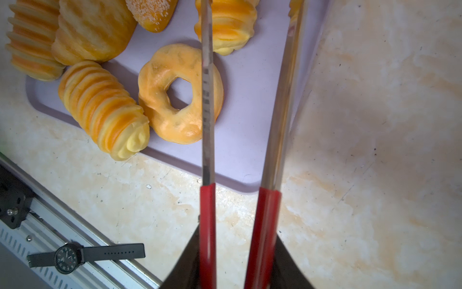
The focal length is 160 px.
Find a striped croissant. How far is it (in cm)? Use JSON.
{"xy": [97, 100], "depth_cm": 17.1}
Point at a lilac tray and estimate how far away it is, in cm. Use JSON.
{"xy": [249, 68], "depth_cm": 18.9}
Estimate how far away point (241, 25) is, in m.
0.159
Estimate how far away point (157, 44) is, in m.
0.208
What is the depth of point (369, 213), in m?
0.179
